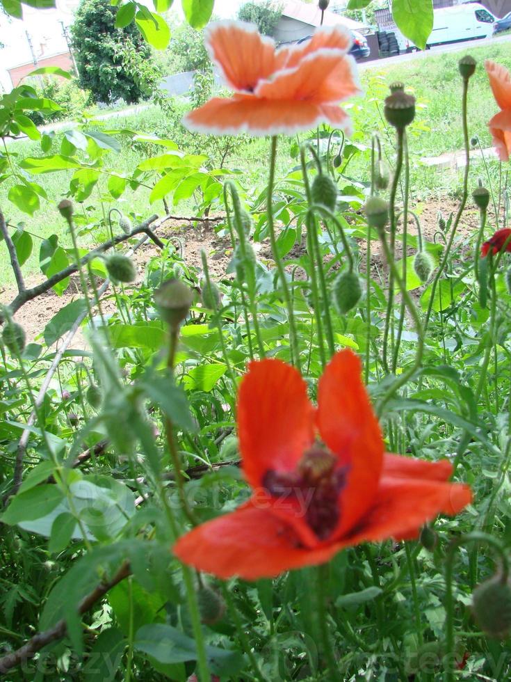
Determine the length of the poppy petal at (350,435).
~5.5 centimetres.
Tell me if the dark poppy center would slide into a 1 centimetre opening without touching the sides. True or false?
False.
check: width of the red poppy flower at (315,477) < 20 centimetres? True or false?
True.
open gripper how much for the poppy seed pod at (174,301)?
~1.2 centimetres.
